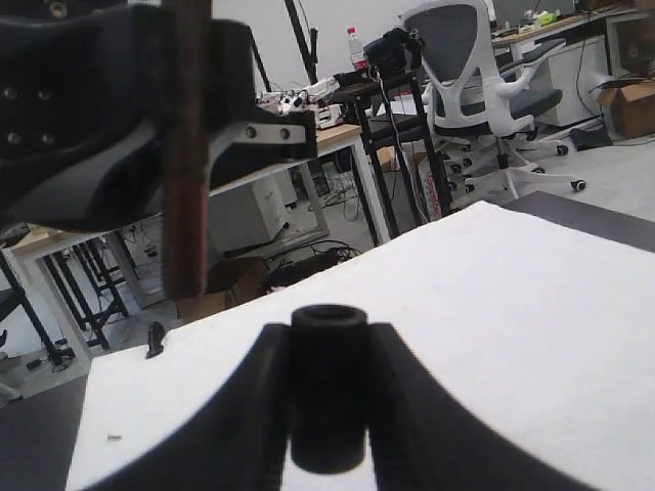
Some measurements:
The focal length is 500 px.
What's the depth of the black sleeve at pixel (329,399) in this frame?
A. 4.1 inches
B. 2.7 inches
A.
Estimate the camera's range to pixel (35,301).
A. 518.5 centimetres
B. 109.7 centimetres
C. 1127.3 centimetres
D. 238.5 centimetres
D.
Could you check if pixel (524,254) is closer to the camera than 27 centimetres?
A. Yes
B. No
B.
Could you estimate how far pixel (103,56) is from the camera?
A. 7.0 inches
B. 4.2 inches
B.
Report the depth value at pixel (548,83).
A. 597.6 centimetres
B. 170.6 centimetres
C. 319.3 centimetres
C.
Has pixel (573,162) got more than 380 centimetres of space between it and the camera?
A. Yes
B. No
B.
